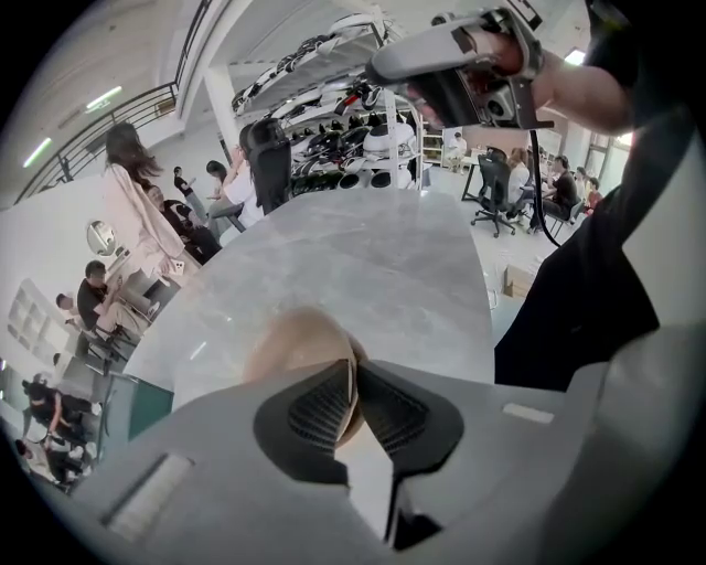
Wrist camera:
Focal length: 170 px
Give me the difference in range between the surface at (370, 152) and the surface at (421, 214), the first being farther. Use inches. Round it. 24
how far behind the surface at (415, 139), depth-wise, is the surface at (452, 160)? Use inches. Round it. 100
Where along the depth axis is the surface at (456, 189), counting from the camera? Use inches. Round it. 109
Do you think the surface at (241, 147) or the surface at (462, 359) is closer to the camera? surface at (462, 359)
